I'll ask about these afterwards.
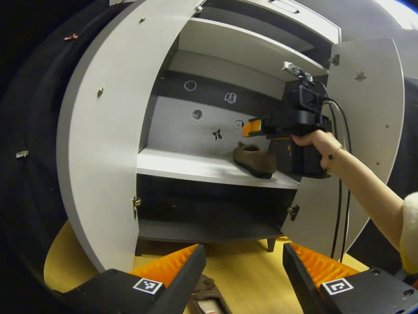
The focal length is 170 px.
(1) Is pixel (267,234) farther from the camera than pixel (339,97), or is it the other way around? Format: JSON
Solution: {"value": "pixel (267,234)"}
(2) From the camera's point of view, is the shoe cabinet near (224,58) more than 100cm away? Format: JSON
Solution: {"value": false}
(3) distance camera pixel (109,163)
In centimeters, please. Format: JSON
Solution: {"value_cm": 19.6}
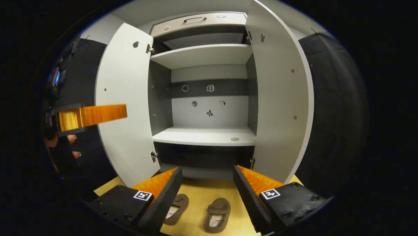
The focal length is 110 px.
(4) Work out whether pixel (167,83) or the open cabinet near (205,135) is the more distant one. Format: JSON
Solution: {"value": "pixel (167,83)"}
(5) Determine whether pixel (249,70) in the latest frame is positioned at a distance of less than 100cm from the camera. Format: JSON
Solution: {"value": true}
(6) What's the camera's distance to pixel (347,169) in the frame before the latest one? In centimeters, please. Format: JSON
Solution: {"value_cm": 20.6}
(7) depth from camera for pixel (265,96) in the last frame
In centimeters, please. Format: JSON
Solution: {"value_cm": 30.5}
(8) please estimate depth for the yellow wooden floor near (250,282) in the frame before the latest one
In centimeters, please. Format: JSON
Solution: {"value_cm": 36.8}
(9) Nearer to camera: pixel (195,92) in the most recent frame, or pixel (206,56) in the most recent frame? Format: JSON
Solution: {"value": "pixel (206,56) in the most recent frame"}
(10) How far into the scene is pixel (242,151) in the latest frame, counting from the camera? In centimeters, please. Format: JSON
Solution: {"value_cm": 67.5}
